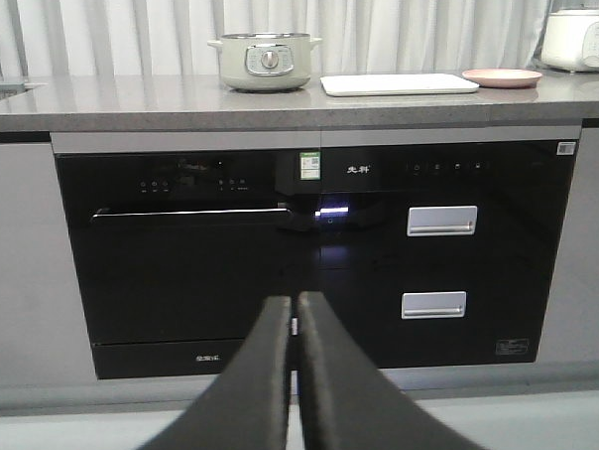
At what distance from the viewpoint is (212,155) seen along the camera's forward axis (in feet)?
3.428

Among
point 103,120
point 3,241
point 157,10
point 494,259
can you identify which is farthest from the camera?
point 157,10

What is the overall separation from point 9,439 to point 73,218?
25.61 inches

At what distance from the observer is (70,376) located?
4.184 feet

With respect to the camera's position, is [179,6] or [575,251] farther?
[179,6]

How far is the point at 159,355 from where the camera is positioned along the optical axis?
4.161ft

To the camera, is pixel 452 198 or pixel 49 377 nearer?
pixel 452 198

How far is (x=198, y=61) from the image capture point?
159.3cm

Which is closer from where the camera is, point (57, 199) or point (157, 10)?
point (57, 199)

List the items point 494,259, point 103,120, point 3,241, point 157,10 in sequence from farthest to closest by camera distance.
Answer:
point 157,10, point 494,259, point 3,241, point 103,120

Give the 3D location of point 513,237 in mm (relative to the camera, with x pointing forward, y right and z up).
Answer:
(1194, 511, -30)

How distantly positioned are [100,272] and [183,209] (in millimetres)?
256

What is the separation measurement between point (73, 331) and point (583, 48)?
163.9 cm

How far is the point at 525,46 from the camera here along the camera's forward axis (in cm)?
164.9

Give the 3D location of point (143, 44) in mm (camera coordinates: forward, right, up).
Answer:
(1575, -509, 588)

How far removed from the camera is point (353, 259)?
1183 millimetres

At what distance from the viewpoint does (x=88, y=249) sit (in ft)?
3.682

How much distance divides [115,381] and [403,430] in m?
1.380

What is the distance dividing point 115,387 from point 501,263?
1.044 m

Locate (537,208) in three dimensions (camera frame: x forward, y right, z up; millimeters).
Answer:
(1170, 557, 40)

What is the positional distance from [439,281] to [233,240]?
0.520 meters

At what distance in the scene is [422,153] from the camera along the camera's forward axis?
1.079 m

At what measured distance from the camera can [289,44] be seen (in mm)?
1205
